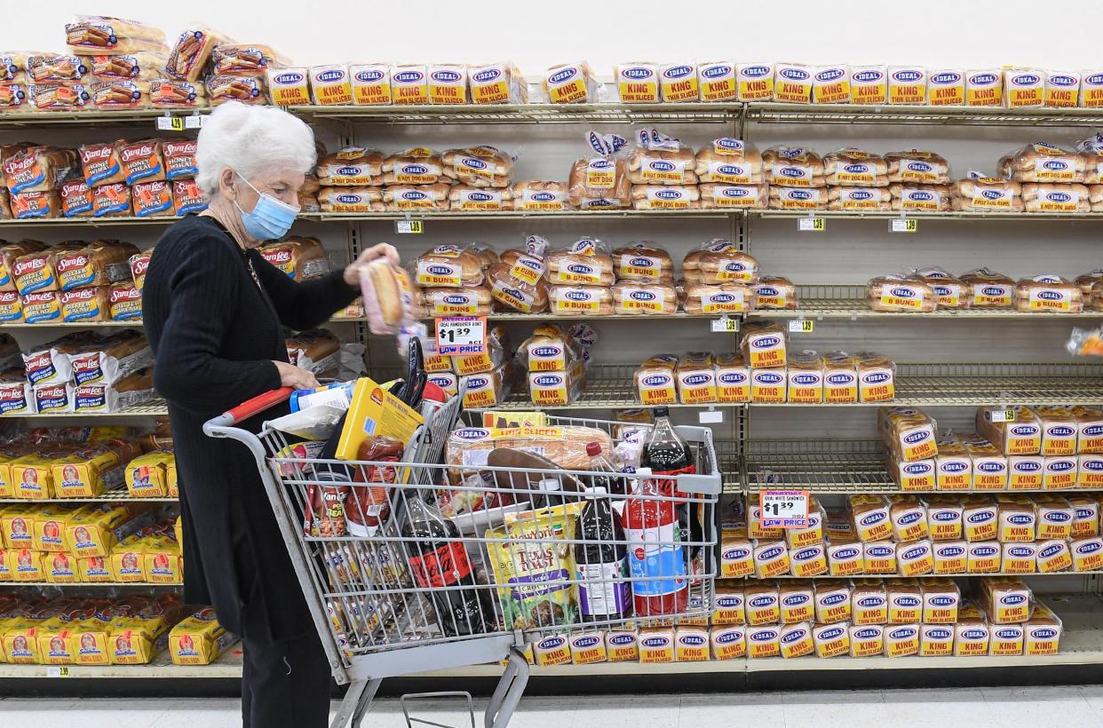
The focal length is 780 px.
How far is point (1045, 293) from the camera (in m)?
2.877
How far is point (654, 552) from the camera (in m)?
1.600
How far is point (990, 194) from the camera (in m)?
2.861
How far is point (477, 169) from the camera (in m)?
2.920
